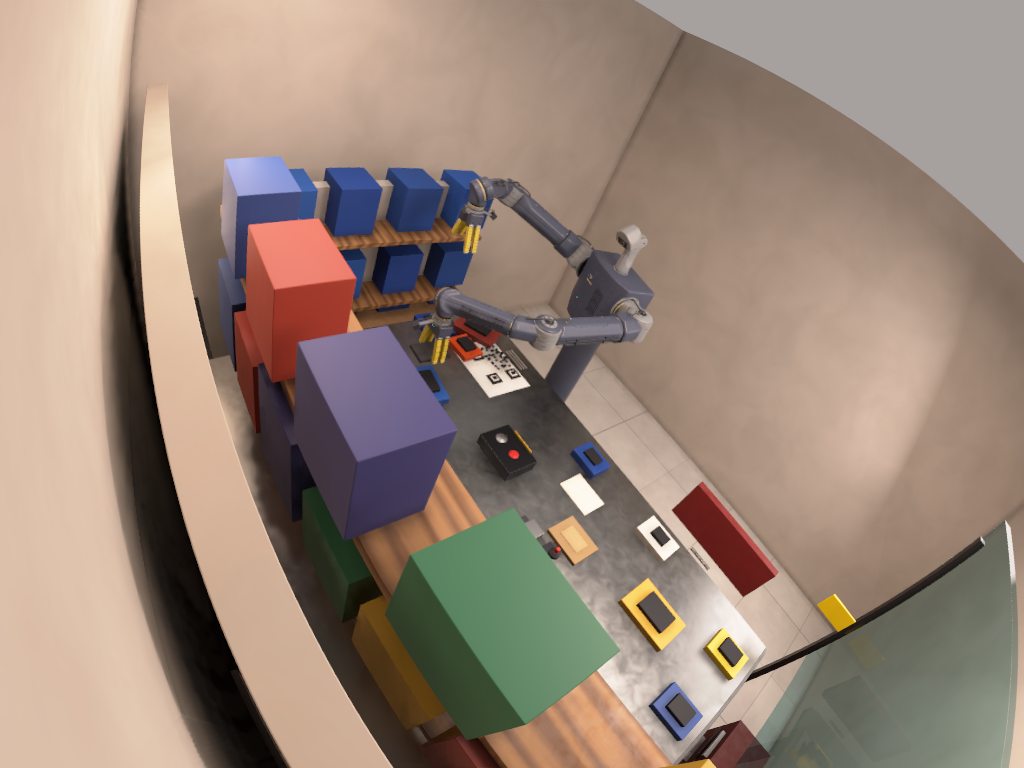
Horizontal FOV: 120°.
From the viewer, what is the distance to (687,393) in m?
3.375

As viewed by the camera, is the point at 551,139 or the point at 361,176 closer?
the point at 361,176

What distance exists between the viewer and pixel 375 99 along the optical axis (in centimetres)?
199.4

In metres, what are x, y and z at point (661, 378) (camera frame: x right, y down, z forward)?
(1.114, -0.041, 3.524)

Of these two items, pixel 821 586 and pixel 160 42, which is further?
pixel 821 586

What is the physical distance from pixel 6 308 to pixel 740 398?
3420 mm

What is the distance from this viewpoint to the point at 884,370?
2254mm

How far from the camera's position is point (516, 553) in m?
0.545

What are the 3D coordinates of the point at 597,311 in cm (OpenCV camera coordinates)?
(35.6, -30.2, 199.6)

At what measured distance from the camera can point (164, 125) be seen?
3.173 ft

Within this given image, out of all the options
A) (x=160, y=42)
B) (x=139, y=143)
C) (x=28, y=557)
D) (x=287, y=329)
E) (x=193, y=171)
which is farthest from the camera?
(x=193, y=171)

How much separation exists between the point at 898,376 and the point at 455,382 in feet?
8.056

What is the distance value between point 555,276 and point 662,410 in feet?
4.638

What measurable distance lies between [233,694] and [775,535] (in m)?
3.336

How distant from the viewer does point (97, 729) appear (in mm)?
135

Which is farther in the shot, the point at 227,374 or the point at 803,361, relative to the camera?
the point at 803,361

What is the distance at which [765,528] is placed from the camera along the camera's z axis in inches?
120.24

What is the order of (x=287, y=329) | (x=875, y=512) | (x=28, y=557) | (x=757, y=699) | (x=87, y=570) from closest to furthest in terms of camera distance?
(x=28, y=557), (x=87, y=570), (x=287, y=329), (x=757, y=699), (x=875, y=512)

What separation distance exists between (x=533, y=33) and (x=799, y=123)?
163.9 cm

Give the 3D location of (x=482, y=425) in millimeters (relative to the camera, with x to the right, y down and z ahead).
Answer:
(-110, 155, 1815)

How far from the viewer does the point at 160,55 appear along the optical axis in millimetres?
1232

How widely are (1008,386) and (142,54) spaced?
4307 millimetres

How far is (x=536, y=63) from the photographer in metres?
2.317
